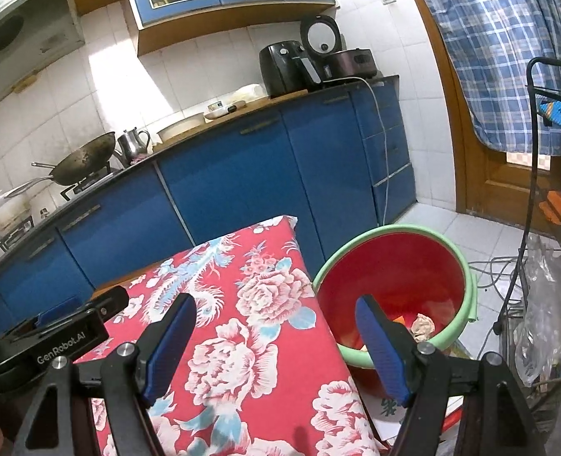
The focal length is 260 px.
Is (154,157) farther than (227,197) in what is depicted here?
No

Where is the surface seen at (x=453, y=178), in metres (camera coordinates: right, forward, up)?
(0.948, 1.155, 0.271)

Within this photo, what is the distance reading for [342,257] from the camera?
430mm

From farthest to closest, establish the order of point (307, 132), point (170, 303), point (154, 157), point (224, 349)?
point (307, 132) → point (154, 157) → point (170, 303) → point (224, 349)

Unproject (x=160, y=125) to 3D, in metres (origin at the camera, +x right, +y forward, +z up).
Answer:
(-0.584, 1.086, 0.503)

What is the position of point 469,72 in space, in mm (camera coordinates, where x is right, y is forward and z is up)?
(850, 750, 696)

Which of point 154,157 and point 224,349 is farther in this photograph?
point 154,157

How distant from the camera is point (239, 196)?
2.813 feet

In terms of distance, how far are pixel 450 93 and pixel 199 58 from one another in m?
1.27

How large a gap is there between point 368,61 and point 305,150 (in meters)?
0.63

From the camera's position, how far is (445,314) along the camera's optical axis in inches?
15.50

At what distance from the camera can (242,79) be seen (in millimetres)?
1224

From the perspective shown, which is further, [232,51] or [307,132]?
[232,51]

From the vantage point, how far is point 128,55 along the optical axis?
0.89 meters

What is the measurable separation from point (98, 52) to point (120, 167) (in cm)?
64.5

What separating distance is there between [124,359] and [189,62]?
140.0 cm

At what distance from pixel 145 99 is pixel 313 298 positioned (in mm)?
1215

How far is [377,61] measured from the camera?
1.13 meters

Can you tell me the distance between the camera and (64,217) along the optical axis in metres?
0.56

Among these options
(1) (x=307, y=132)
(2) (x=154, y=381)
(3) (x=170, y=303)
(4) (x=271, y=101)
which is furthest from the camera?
(1) (x=307, y=132)

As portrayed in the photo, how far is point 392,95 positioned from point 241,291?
1.29 metres

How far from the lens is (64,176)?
2.140ft

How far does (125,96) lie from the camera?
0.95 m
